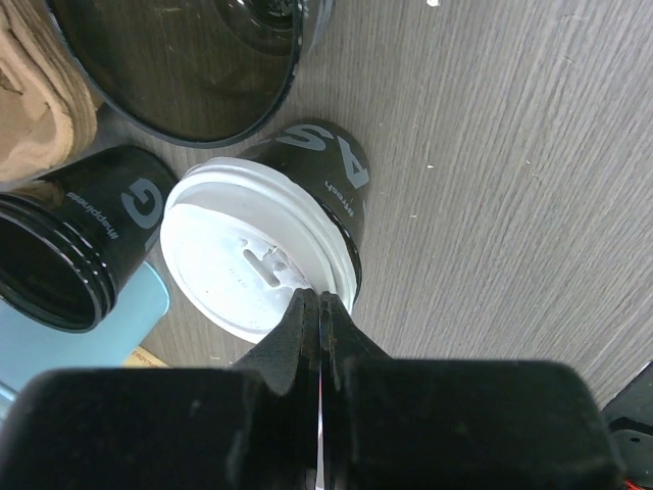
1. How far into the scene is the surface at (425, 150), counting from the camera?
21.9 cm from the camera.
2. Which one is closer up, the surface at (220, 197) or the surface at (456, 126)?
Should be the surface at (220, 197).
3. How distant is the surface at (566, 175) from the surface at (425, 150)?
7.3 cm
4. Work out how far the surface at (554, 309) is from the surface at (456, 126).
Best guess: 14.2 cm.
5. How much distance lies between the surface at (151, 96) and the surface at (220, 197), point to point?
My estimate is 5.3 cm.
